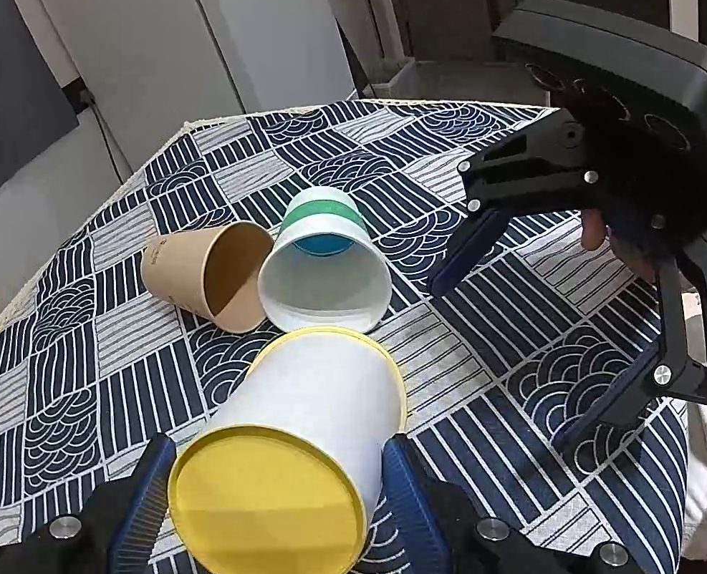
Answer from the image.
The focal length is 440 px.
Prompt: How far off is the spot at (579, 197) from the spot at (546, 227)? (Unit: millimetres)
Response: 126 mm

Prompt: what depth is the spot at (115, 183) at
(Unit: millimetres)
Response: 1066 mm

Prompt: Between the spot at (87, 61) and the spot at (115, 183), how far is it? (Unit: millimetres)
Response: 361 mm

